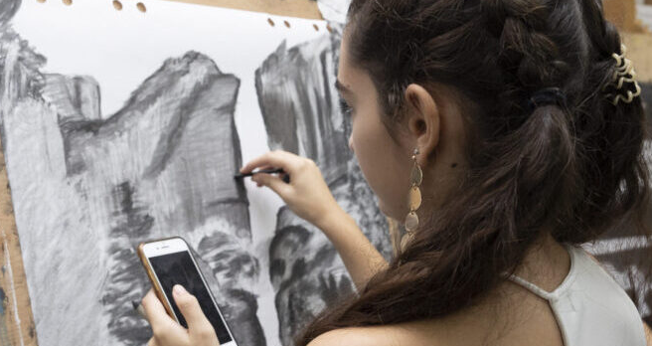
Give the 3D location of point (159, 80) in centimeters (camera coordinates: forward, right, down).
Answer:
(99, -25, -14)

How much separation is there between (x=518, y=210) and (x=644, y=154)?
31cm

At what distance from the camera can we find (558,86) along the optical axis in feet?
2.30

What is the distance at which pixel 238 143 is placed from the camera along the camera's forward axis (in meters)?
1.10

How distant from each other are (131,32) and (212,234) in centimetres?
32

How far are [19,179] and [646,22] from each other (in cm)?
274

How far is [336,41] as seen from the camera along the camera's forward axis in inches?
52.9

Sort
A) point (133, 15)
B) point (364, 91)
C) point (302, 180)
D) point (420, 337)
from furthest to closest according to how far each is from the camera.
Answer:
point (302, 180) → point (133, 15) → point (364, 91) → point (420, 337)

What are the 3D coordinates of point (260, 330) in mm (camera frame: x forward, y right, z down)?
(1081, -105, 253)

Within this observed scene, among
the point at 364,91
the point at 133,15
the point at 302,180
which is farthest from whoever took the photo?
the point at 302,180

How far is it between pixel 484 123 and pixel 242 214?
0.50m

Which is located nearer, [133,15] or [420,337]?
[420,337]

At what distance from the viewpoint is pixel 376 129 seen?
760mm

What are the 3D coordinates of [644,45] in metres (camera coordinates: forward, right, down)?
(2.48, 1.12, -0.45)

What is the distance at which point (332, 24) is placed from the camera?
1348mm

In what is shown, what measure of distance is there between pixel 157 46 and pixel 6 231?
35 cm

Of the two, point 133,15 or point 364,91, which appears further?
point 133,15

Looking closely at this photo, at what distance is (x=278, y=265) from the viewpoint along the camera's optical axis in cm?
113

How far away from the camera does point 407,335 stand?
637mm

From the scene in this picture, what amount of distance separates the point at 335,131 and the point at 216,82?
307 millimetres

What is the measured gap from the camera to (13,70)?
82 centimetres

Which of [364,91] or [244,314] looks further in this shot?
[244,314]

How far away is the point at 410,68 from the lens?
72 centimetres
